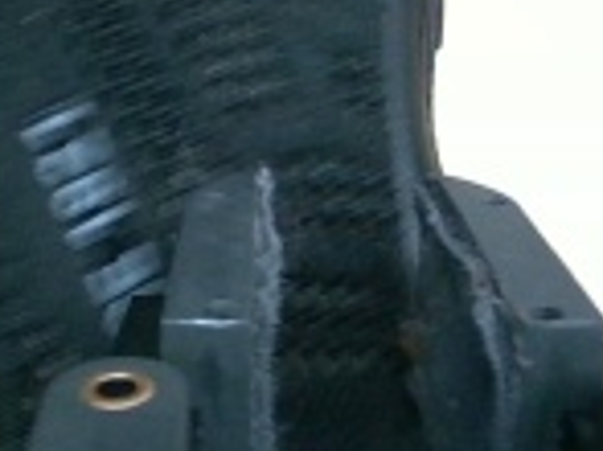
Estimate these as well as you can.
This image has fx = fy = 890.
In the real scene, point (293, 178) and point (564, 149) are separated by 133 millimetres, point to point.
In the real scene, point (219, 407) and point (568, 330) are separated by 30 millimetres, point to point.
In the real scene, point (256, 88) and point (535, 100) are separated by 129 millimetres, point to point.
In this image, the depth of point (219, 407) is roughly 77 millimetres.
